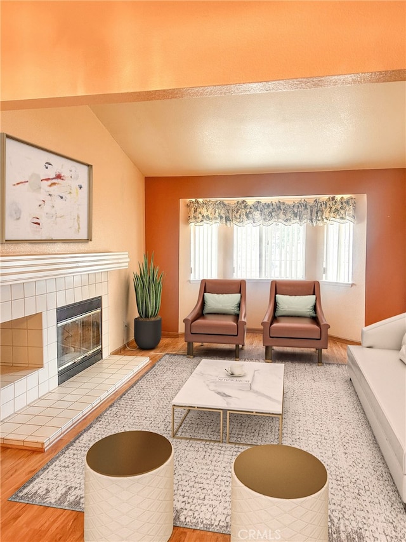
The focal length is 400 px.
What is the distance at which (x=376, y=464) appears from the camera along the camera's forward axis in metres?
2.62

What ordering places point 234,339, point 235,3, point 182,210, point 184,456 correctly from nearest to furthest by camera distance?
point 235,3 < point 184,456 < point 234,339 < point 182,210

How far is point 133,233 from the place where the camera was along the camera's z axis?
5.71 m

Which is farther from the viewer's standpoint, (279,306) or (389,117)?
(279,306)

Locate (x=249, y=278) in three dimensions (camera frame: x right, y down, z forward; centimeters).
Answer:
(78, 13, 670)

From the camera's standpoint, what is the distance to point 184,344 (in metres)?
5.76

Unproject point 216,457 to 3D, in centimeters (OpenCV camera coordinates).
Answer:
(9, 126, 271)

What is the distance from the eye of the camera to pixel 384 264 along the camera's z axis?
213 inches

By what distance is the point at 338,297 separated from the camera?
5.96 m

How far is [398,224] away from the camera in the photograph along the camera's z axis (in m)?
5.36

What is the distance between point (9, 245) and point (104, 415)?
1592 millimetres

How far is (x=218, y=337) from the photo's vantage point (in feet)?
16.3

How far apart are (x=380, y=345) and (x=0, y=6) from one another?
4.11 meters

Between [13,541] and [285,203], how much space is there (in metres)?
5.42

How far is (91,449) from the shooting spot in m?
1.99

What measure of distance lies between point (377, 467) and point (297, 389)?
1.39m

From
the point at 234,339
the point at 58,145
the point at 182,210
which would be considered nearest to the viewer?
the point at 58,145

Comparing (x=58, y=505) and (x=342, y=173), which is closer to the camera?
(x=58, y=505)

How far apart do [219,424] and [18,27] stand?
2.97 metres

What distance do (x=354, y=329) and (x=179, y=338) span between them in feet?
8.43

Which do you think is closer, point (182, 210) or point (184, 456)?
point (184, 456)

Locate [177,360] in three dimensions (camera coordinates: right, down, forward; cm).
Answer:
(-32, 111, 496)

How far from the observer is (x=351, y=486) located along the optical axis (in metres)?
2.38
